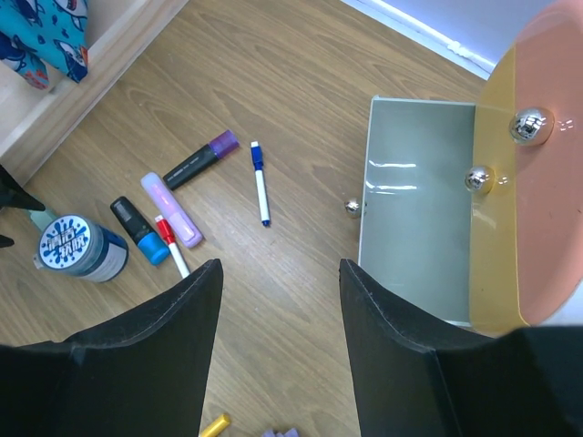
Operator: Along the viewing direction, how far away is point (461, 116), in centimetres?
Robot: 35.5 centimeters
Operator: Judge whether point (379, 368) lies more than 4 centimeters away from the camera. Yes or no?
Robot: yes
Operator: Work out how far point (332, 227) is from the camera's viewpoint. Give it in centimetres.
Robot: 42.2 centimeters
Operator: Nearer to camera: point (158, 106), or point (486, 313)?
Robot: point (486, 313)
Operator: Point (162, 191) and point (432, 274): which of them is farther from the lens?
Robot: point (162, 191)
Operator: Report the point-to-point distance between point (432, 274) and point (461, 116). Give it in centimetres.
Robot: 16.3 centimeters
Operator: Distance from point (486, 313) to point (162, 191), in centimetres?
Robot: 37.5 centimeters
